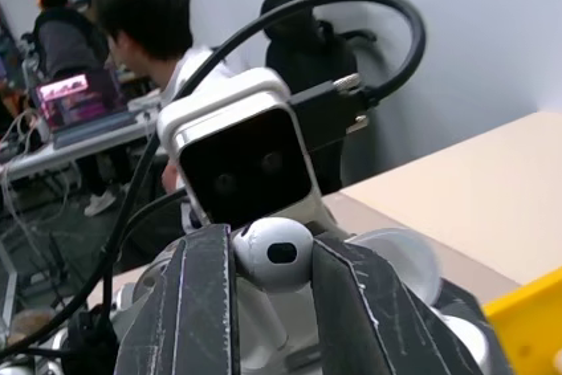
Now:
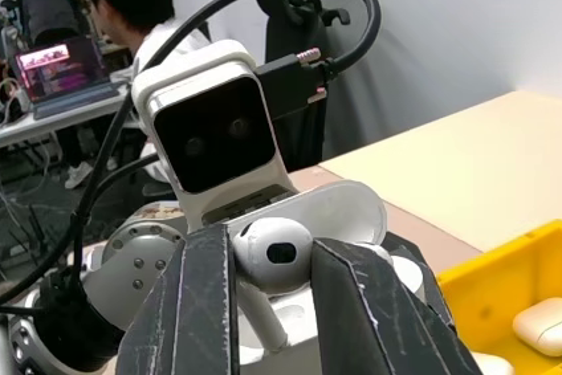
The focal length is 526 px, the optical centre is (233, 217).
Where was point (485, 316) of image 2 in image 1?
[524, 354]
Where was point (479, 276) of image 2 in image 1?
[516, 312]
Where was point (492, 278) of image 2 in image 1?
[530, 314]
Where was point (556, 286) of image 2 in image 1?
out of view
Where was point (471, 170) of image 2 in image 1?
[497, 195]
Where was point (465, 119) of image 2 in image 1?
[489, 142]
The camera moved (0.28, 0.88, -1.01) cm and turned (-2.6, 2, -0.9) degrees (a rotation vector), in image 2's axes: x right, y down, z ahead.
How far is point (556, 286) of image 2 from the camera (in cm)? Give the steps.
Match in image 1: out of view, so can't triangulate
Depth by eye ≈ 37.7 cm
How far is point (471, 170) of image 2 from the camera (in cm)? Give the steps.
Match in image 1: (497, 195)
Lens distortion: small
Corrected for the turn = (497, 195) rotated by (2.6, -2, 0.9) degrees = (476, 176)
Shift in y = 176 - 170 = 6 px, too small to triangulate
Depth by eye ≈ 66.2 cm
